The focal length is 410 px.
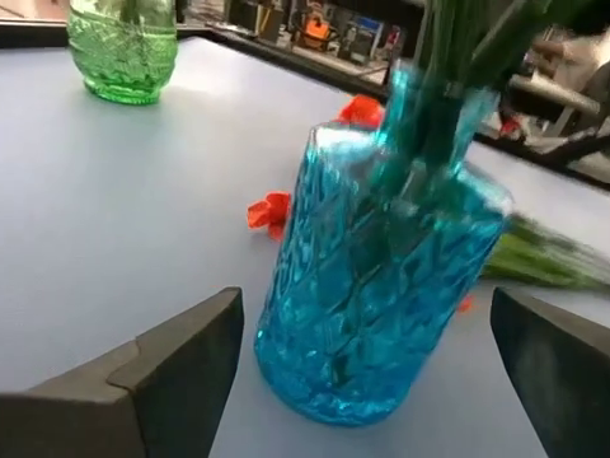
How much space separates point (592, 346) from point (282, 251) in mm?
87

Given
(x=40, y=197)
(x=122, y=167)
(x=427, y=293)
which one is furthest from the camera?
(x=122, y=167)

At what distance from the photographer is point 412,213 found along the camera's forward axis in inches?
3.88

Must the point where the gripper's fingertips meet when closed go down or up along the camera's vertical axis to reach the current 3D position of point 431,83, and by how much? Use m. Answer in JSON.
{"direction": "up", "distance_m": 0.055}

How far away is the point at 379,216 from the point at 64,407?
0.074 metres

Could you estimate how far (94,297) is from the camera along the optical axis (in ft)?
0.518

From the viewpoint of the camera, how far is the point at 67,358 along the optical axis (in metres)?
0.134

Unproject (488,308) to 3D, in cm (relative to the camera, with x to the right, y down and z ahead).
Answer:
(9.9, 4.3, 21.4)

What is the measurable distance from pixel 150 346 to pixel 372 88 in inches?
21.43

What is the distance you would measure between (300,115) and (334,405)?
13.04 inches

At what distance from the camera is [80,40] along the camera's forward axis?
11.81 inches

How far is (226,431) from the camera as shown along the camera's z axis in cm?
12.6

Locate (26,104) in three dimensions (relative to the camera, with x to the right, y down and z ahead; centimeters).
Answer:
(-18.0, -8.0, 27.8)

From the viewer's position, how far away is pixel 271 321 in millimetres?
140

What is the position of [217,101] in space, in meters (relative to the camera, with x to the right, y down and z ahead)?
(-0.079, -0.118, 0.387)

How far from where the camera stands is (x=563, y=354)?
0.075 metres

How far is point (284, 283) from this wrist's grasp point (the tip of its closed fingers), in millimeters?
32

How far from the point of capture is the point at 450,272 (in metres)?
0.106

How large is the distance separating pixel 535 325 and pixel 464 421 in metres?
0.084

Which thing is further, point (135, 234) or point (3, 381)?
point (135, 234)

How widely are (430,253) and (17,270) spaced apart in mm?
150

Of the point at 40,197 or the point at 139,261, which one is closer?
the point at 139,261

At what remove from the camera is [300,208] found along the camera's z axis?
119 mm

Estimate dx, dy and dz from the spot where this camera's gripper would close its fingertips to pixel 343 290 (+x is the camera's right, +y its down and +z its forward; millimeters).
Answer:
(-7, -3, 6)

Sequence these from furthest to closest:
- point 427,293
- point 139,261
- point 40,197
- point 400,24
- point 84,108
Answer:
point 400,24 → point 84,108 → point 40,197 → point 139,261 → point 427,293

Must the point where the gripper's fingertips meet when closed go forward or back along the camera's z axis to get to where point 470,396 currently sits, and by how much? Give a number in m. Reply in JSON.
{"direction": "forward", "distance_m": 0.052}
